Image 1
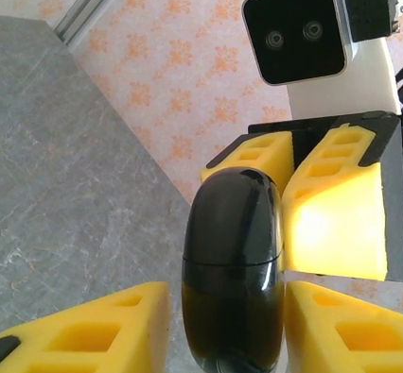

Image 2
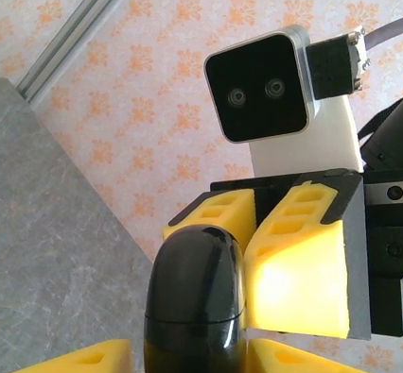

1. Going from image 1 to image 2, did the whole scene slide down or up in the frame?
down
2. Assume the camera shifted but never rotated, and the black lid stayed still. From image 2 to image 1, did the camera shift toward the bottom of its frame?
yes
